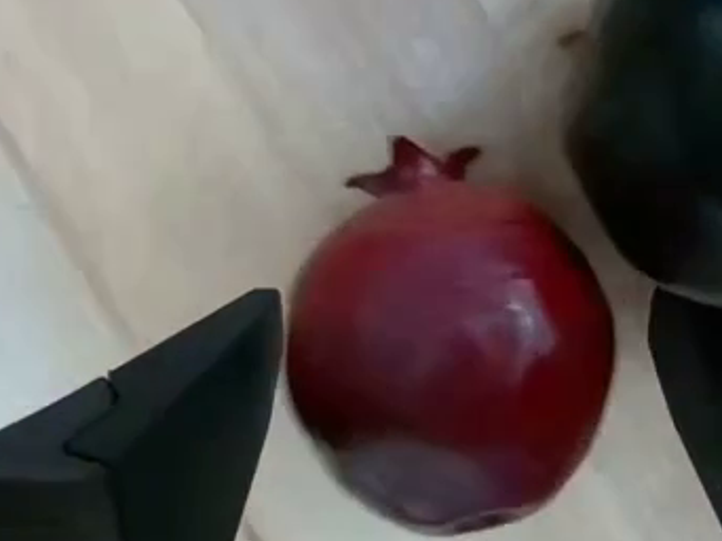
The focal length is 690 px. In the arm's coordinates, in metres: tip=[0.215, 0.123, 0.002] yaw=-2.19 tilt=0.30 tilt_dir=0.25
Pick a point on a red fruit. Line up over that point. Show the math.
Red fruit: pixel (450, 360)
Spot straight below the gripper: (482, 323)
Gap right in the image ≈ -0.001 m
Gap up in the image ≈ 0.003 m
Image right, in the arm's axes = (cos(yaw), sin(yaw)) = (cos(-2.19), sin(-2.19)) = (-0.580, -0.814)
Image up, in the arm's axes = (-sin(yaw), cos(yaw)) = (0.814, -0.580)
Move = gap right * image right + gap up * image up = -0.001 * (-0.580, -0.814) + 0.003 * (0.814, -0.580) = (0.003, -0.001) m
New position = tip + move = (0.215, 0.123) + (0.003, -0.001) = (0.218, 0.122) m
Distance to move = sqrt(0.003^2 + (-0.001)^2) = 0.003 m
Lined up already (within 0.02 m)? 0.003 < 0.02, so yes
